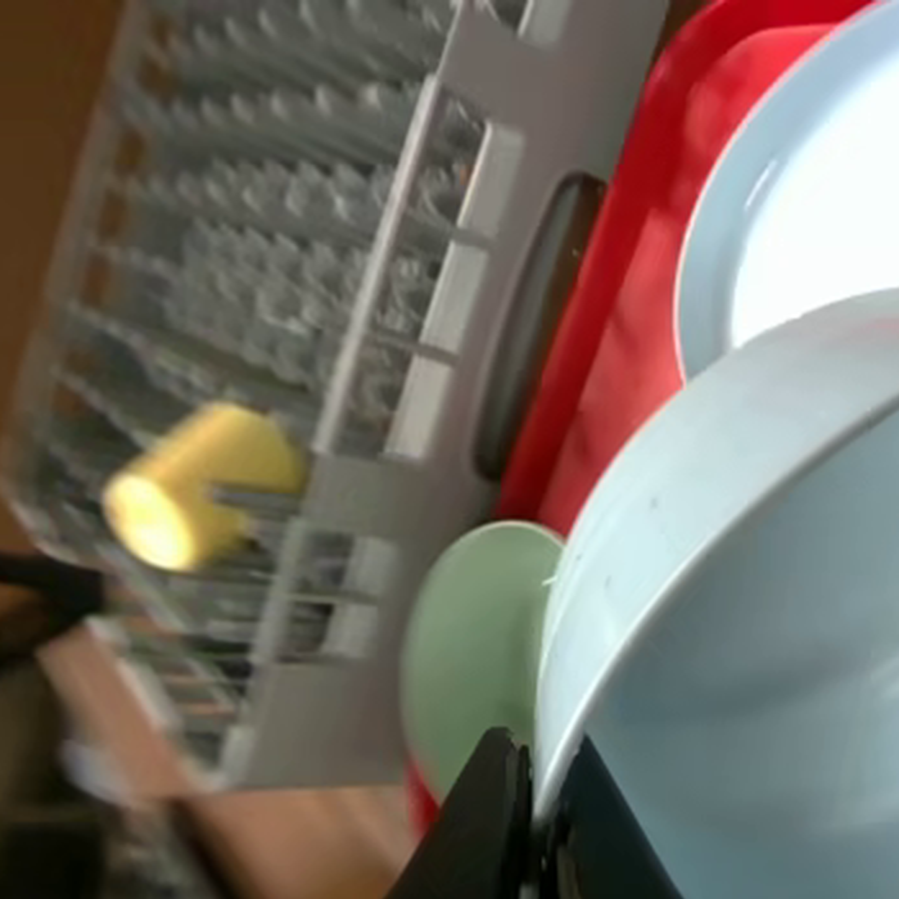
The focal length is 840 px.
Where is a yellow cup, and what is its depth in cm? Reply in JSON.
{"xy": [224, 448], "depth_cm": 45.9}
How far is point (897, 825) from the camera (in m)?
0.13
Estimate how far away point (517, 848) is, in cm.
7.1
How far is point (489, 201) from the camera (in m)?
0.36
